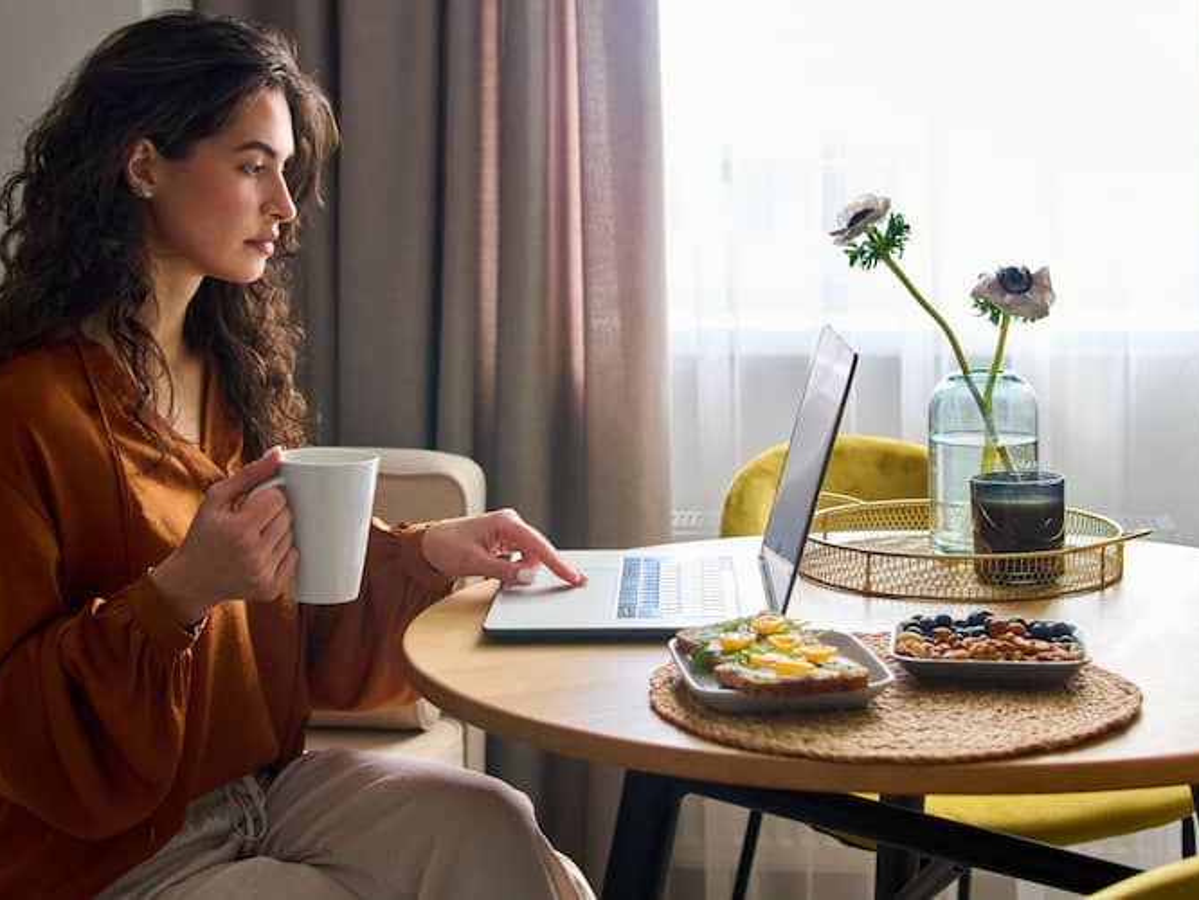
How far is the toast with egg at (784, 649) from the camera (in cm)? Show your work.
Endpoints: (679, 658), (857, 660)
Physical span ≈ 13.2 cm
Apparent span = √((857 - 679)² + (660 - 658)²) = 178 px
Focal length ≈ 1830 px
Depth = focal length × physical span / apparent span = 1830 × 13.2 / 178 = 135.7 cm
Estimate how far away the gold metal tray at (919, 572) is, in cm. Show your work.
Endpoints: (805, 545), (1126, 565)
Physical span ≈ 31.5 cm
Apparent span = √((1126 - 805)² + (565 - 545)²) = 322 px
Depth = focal length × physical span / apparent span = 1830 × 31.5 / 322 = 179.0 cm
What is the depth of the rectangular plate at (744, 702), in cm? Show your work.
Endpoints: (677, 679), (891, 666)
Physical span ≈ 15.4 cm
Apparent span = √((891 - 677)² + (679 - 666)²) = 214 px
Depth = focal length × physical span / apparent span = 1830 × 15.4 / 214 = 131.7 cm
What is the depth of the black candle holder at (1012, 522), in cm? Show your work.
Endpoints: (1017, 470), (1017, 587)
Physical span ≈ 11.3 cm
Apparent span = 587 - 470 = 117 px
Depth = focal length × physical span / apparent span = 1830 × 11.3 / 117 = 176.7 cm
